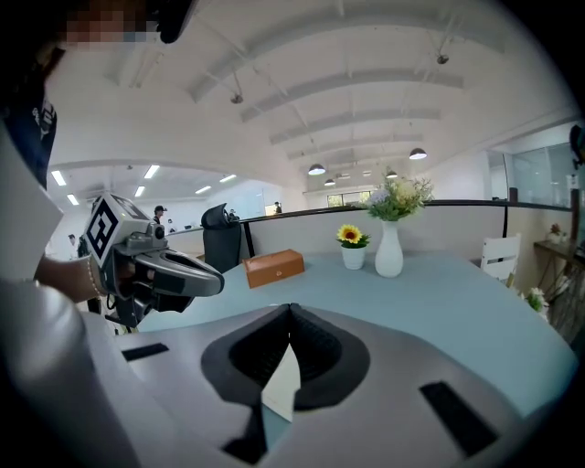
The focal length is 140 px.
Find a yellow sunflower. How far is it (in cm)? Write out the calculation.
Pixel: (348, 233)
Edge pixels: (338, 231), (361, 236)
Apparent span = sqrt((361 - 338)^2 + (236 - 231)^2) = 24 px
Physical span ≈ 9.3 cm
Distance from the camera = focal length * physical span / apparent span = 140 * 9.3 / 24 = 54.2 cm
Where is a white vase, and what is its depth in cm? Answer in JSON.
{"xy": [388, 256], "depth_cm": 41.4}
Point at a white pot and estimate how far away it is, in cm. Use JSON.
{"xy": [354, 257], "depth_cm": 51.8}
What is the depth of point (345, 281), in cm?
45.9
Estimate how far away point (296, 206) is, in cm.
553.8
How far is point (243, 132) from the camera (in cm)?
299.6
